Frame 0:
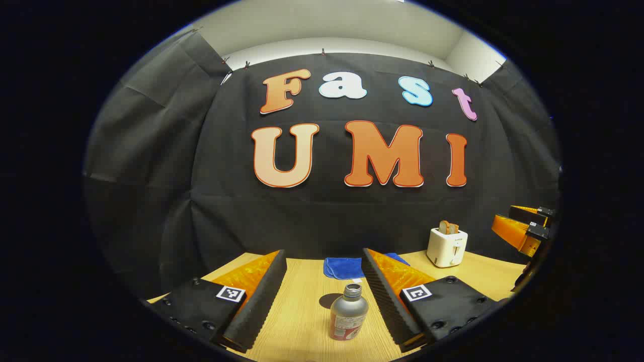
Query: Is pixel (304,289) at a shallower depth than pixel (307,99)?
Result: yep
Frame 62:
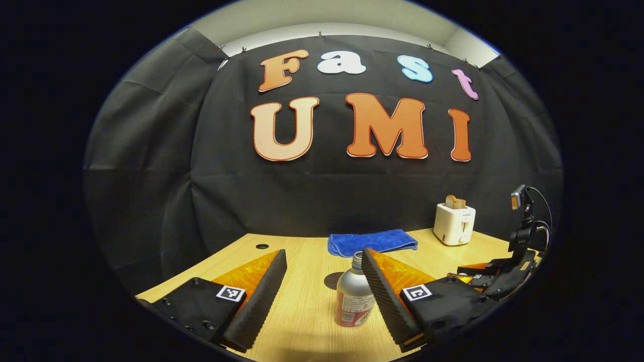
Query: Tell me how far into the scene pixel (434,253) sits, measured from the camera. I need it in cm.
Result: 37.4
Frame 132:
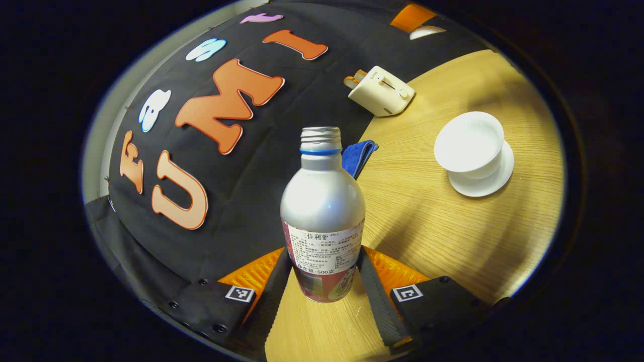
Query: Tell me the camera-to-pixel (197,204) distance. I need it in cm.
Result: 41.9
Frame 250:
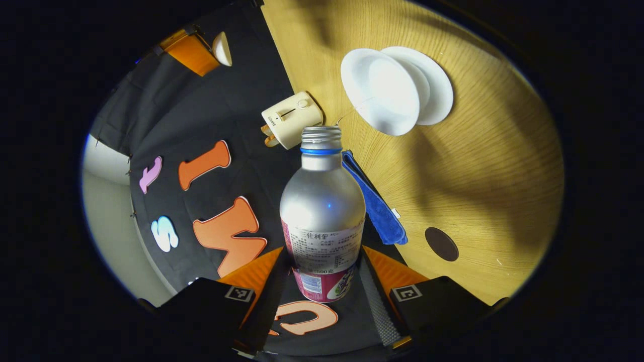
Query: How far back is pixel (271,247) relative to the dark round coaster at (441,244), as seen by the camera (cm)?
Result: 24.7
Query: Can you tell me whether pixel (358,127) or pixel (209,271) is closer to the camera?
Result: pixel (358,127)
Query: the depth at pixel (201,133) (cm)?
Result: 48.7
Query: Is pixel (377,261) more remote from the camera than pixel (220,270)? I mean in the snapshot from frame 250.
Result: nope
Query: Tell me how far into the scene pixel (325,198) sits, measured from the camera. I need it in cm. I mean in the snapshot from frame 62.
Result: 58.2
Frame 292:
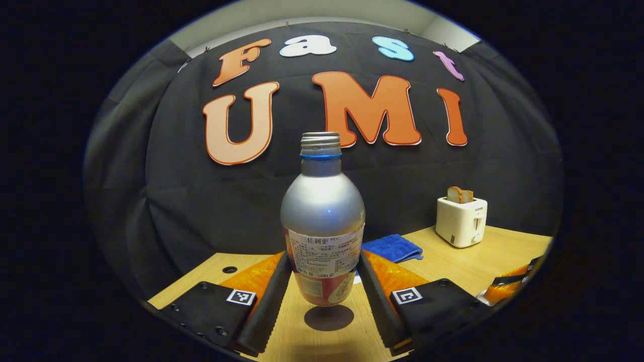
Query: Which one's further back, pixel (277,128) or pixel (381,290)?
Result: pixel (277,128)
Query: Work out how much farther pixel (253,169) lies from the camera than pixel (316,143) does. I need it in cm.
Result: 32.4
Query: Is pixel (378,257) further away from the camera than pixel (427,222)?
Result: nope
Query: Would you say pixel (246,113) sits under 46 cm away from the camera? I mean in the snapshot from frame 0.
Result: nope
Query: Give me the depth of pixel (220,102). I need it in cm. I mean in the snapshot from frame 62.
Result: 54.6
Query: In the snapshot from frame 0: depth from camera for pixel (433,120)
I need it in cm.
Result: 57.7
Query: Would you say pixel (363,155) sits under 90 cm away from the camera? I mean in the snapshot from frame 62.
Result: yep
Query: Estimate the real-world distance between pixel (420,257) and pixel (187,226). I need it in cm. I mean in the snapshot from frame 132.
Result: 65.9
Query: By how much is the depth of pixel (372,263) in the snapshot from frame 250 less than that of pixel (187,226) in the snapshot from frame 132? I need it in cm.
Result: 30.7
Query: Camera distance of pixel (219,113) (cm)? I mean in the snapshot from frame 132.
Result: 38.6
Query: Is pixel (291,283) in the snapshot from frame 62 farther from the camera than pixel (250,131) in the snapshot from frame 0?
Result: nope
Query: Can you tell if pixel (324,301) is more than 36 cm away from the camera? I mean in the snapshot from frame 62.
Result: nope
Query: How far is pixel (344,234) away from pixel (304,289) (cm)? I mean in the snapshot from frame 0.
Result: 28.8
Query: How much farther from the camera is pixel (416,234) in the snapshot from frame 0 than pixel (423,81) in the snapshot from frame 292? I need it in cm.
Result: 18.0
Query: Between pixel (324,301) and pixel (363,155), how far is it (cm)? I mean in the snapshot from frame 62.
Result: 51.6
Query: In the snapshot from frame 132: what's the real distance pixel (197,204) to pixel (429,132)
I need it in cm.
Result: 65.8
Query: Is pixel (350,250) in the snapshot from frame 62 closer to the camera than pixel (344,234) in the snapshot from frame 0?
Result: yep
